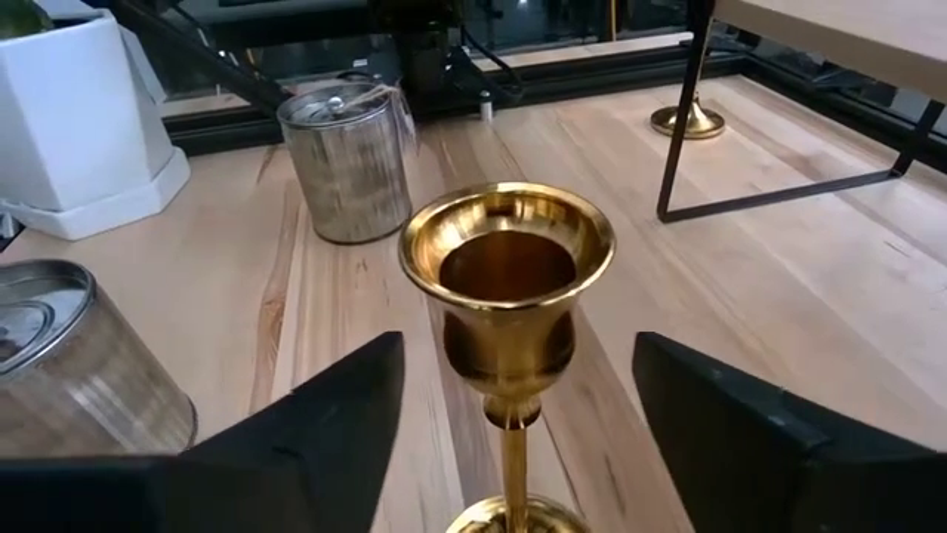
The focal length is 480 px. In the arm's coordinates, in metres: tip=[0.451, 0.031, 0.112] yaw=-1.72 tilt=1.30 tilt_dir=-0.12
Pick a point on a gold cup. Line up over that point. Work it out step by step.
Gold cup: at (508, 246)
Where the gripper would land: (530, 349)
Gap right in the picture ~ -0.003 m
Gap up in the picture ~ -0.003 m
Picture right, in the arm's axes = (cos(yaw), sin(yaw)) = (cos(-1.72), sin(-1.72)) = (-0.149, -0.989)
Picture up, in the arm's axes = (-sin(yaw), cos(yaw)) = (0.989, -0.149)
Move = gap right * picture right + gap up * picture up = -0.003 * (-0.149, -0.989) + (-0.003) * (0.989, -0.149) = (-0.003, 0.003) m
Target = tip + move = (0.451, 0.031) + (-0.003, 0.003) = (0.448, 0.034) m
Distance to move = sqrt((-0.003)**2 + 0.003**2) = 0.004 m
Lined up already (within 0.02 m)? 0.004 < 0.02, so yes
